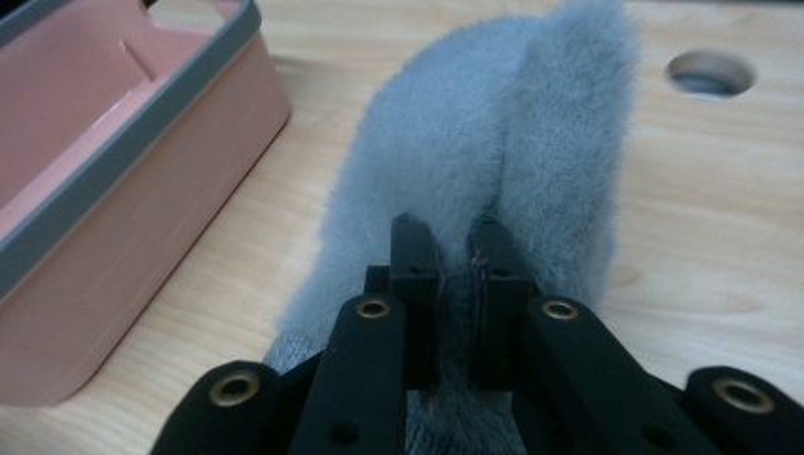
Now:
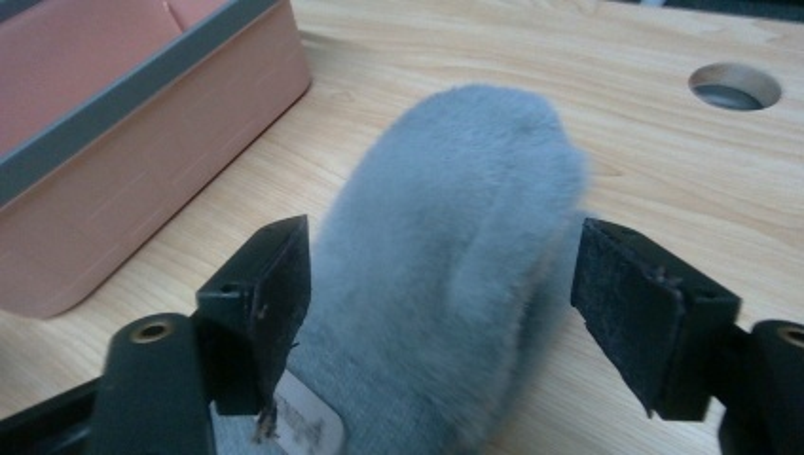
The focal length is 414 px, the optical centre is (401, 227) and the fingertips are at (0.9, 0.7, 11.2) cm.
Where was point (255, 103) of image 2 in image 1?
[239, 143]
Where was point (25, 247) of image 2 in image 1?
[24, 339]
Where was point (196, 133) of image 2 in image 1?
[184, 185]
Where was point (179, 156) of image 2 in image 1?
[170, 212]
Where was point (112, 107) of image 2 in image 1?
[99, 177]
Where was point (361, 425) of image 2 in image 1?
out of view
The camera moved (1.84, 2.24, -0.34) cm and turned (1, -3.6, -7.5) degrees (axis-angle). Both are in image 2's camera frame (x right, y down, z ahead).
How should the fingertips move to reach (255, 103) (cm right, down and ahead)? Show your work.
Match in image 1: (239, 143)
Lens distortion: small
Corrected for the turn = (239, 143) rotated by (-1, 3.6, 7.5) degrees = (280, 134)
Disparity in y = 134 − 103 = 31 px
Pixels from centre = 134 − 227 = -93 px
Depth = (focal length × move down − pixels from centre × move ahead) ÷ disparity = (414 × 2.24 − (-93) × (-0.34)) ÷ 31 = (927.36 − 31.62) ÷ 31 = 895.74 ÷ 31 = 28.9 cm
Right of the camera = (x − centre x) × depth ÷ focal length = (255 − 401) × 28.9 ÷ 414 = -10.2 cm
Down from the camera = (y − centre y) × depth ÷ focal length = (103 − 227) × 28.9 ÷ 414 = -8.7 cm
From the fingertips = (right, down, depth) − fingertips = (-10.2, -8.7, 28.9) − (0.9, 0.7, 11.2) = (-11.1, -9.4, 17.7) cm
If I closed now, would that point be between the fingertips? no
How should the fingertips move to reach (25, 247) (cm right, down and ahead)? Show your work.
Match in image 1: (24, 339)
Lens distortion: small
Corrected for the turn = (24, 339) rotated by (-1, 3.6, 7.5) degrees = (57, 294)
Disparity in y = 294 − 247 = 47 px
Pixels from centre = 294 − 227 = 67 px
Depth = (focal length × move down − pixels from centre × move ahead) ÷ disparity = (414 × 2.24 − 67 × (-0.34)) ÷ 47 = (927.36 − (-22.78)) ÷ 47 = 950.14 ÷ 47 = 20.2 cm
Right of the camera ≈ -18.5 cm
Down from the camera ≈ 1.0 cm
From the fingertips = (right, down, depth) − fingertips = (-18.5, 1.0, 20.2) − (0.9, 0.7, 11.2) = (-19.4, 0.3, 9.0) cm
If I closed now, would that point be between the fingertips? no
